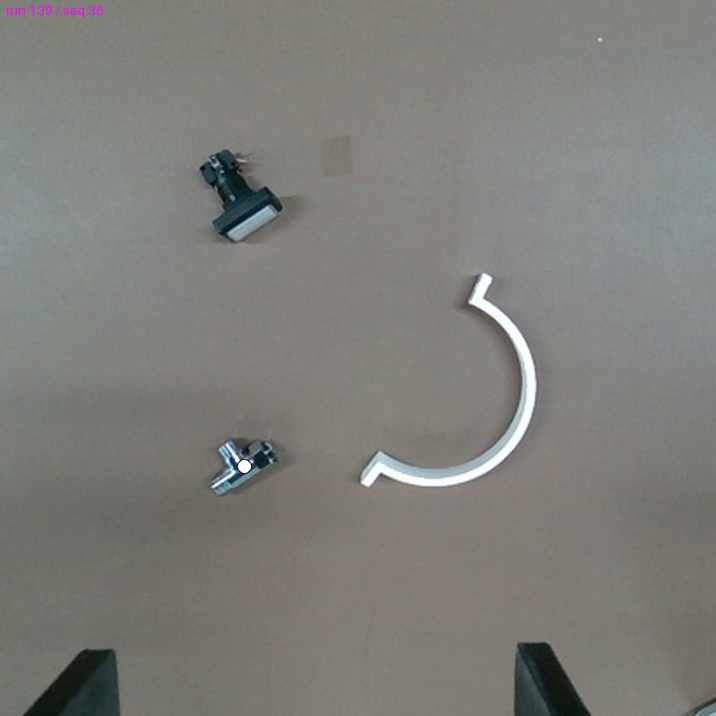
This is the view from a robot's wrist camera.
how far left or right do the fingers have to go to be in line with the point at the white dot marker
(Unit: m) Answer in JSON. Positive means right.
{"right_m": -0.087}
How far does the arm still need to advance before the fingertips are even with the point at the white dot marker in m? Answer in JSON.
{"estimate_m": 0.390}
